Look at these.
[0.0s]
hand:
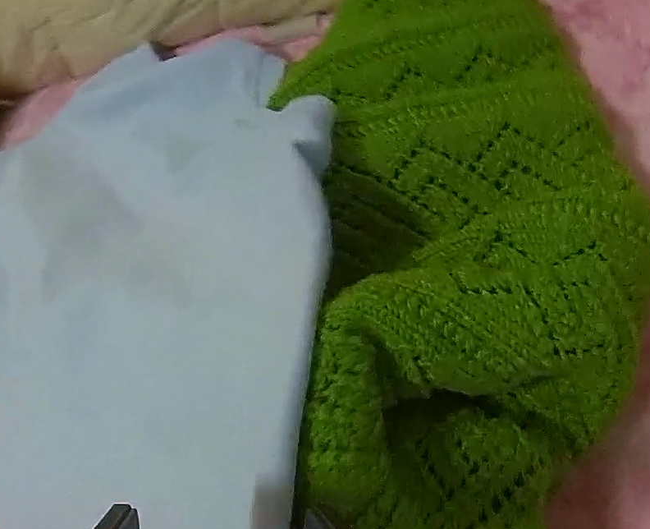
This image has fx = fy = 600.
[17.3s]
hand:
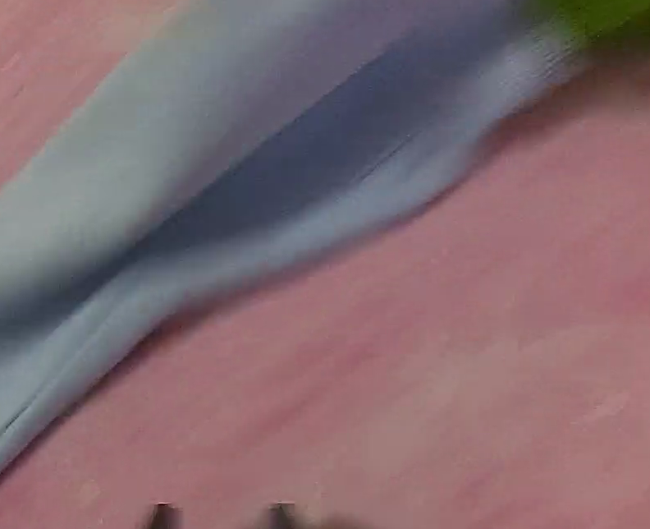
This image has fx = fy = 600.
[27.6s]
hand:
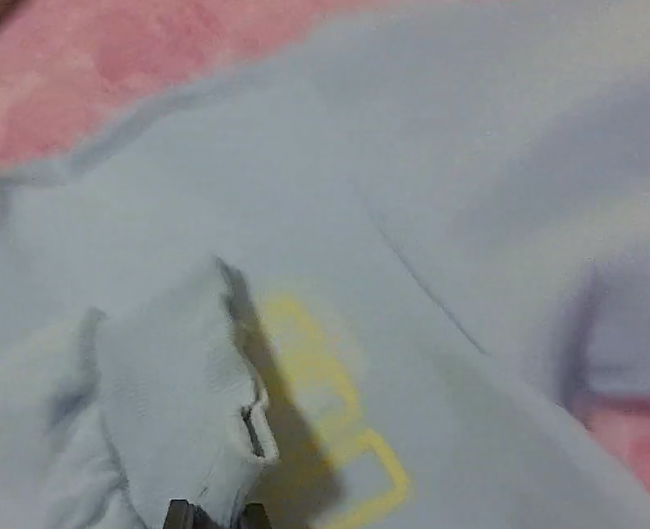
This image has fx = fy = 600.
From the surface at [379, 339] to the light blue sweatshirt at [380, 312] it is 0.3 inches.
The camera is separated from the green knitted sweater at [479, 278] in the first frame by 8.0 inches.
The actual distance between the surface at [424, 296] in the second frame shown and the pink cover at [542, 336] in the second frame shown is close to 1.6 inches.
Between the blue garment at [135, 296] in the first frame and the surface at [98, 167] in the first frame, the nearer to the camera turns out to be the blue garment at [135, 296] in the first frame.
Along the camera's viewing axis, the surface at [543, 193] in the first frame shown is 9.2 inches out.
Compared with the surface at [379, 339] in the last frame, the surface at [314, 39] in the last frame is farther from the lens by 2.4 inches.
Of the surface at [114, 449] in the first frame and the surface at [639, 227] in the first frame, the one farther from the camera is the surface at [114, 449] in the first frame.
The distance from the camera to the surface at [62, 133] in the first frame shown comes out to 20.1 inches.
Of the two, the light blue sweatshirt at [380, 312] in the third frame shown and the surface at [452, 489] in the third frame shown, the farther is the light blue sweatshirt at [380, 312] in the third frame shown.
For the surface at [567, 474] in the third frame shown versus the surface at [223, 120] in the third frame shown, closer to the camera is the surface at [567, 474] in the third frame shown.
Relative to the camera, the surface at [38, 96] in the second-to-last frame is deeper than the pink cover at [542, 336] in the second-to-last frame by 4.8 inches.
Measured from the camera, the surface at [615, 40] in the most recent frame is 6.6 inches away.
